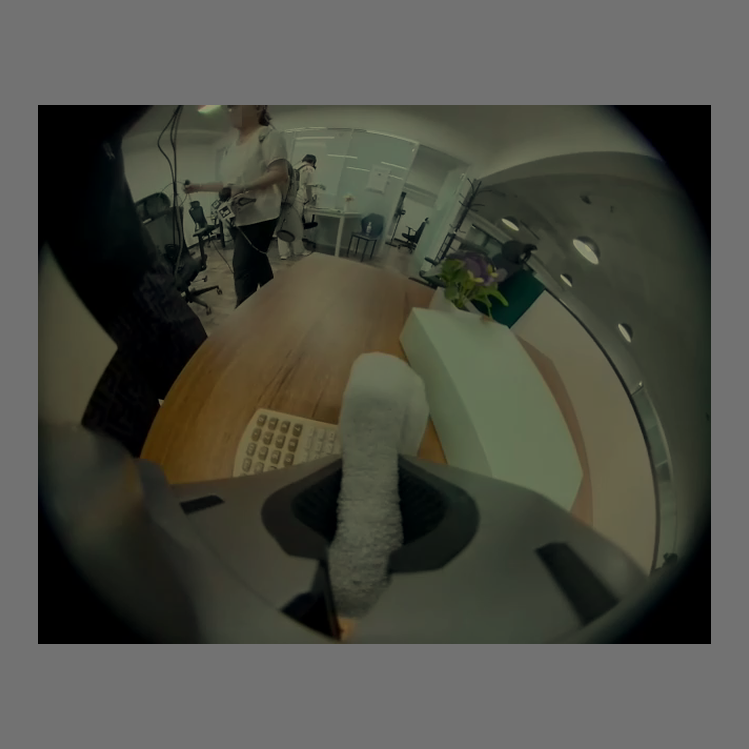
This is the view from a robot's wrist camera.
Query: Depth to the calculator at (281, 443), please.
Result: 0.114 meters
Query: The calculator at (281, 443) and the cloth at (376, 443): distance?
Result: 0.083 meters
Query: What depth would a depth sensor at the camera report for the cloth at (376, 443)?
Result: 0.091 meters
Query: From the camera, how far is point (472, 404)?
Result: 0.136 meters
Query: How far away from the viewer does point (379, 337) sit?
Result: 0.237 meters
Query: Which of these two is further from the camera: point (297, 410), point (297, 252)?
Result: point (297, 252)
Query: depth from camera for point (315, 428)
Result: 0.133 meters
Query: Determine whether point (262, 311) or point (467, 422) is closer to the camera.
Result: point (467, 422)
